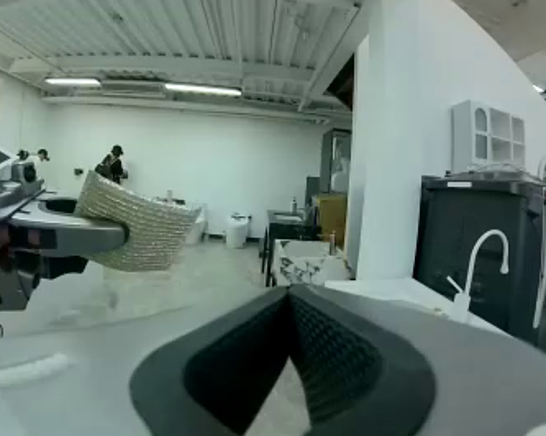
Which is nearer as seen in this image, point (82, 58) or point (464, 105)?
point (464, 105)

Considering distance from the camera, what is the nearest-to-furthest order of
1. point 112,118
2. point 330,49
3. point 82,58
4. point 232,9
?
point 232,9
point 330,49
point 82,58
point 112,118

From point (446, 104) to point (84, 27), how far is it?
13.580 feet

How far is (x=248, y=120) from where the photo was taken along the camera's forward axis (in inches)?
162.15

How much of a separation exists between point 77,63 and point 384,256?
14.580ft

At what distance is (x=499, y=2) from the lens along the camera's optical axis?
8.691 ft

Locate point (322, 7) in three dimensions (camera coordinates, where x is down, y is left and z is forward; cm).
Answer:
(-179.4, -40.7, 161.5)

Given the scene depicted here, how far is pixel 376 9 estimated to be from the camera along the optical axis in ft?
3.416

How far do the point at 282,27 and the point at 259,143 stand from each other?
2.305 meters

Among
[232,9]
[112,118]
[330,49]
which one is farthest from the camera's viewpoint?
[112,118]

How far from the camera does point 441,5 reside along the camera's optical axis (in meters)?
1.752

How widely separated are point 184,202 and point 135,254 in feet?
14.244

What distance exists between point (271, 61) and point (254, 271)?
278.4 cm

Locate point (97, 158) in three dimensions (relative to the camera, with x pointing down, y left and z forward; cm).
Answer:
(-97.7, 331.1, 407.4)

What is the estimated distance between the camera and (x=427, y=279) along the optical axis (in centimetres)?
115.9

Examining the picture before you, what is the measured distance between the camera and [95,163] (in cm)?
408.8

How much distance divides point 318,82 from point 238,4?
1474 millimetres

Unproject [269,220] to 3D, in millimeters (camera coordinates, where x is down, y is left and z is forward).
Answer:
(26, 32, 2405)

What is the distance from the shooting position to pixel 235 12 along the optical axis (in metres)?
1.655

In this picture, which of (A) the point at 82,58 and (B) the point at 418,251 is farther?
(A) the point at 82,58

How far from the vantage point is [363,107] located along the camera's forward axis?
182.5 centimetres

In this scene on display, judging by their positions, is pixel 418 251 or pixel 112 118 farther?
pixel 112 118

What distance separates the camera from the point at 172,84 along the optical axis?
2.970 m
